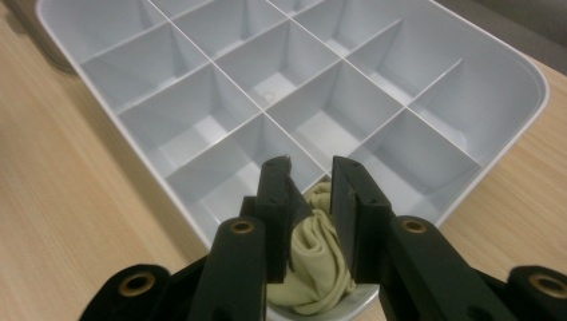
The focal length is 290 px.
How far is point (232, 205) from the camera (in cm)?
22.7
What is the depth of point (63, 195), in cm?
22.9
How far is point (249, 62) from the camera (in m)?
0.253
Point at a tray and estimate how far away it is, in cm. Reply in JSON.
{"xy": [233, 83], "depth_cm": 21.1}
